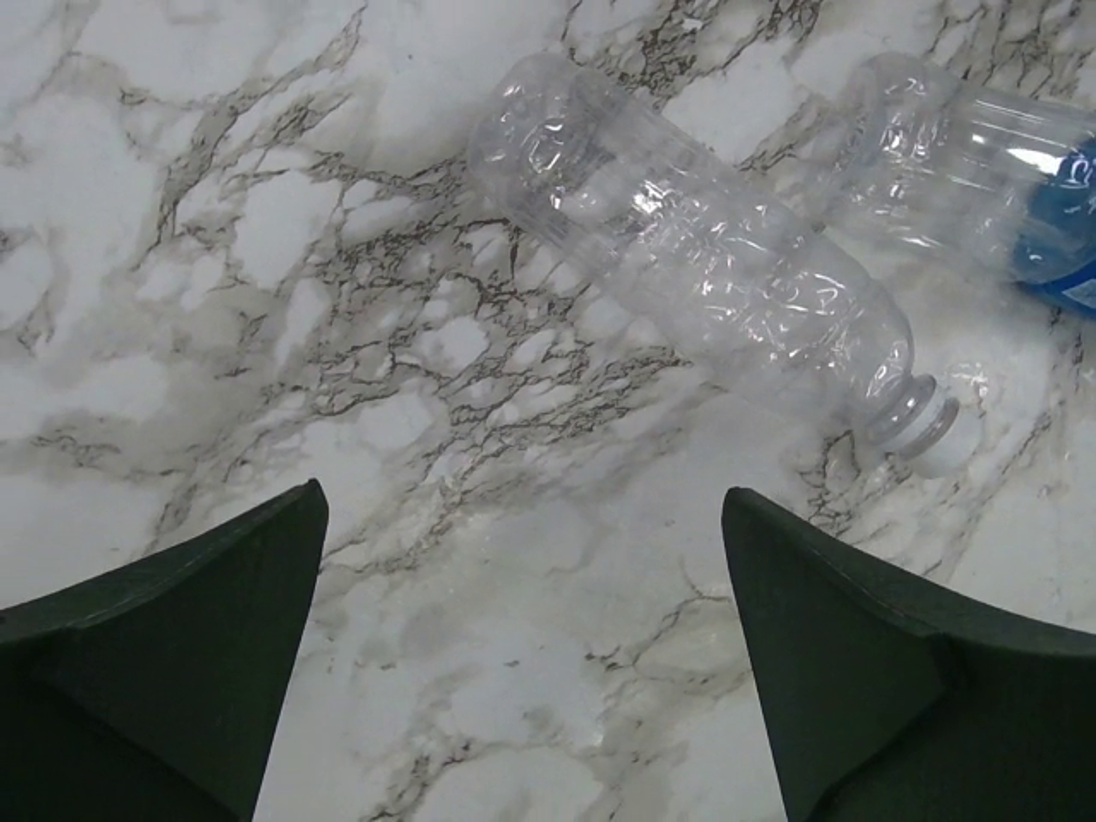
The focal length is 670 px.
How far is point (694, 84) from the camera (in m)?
0.292
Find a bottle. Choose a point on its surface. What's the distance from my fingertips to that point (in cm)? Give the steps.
Where the fingertips would meet: at (523, 504), depth ≈ 14.9 cm
Bottle: at (968, 172), depth ≈ 28.4 cm
Forward = object depth - fingertip depth = 28.4 - 14.9 = 13.5 cm
Right of the fingertips ≈ 18.4 cm
Down from the fingertips ≈ -12.4 cm
Total distance = √(forward² + right² + down²) = √(13.5² + 18.4² + (-12.4)²) = 26.0 cm
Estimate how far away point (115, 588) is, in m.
0.089
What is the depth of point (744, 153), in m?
0.290
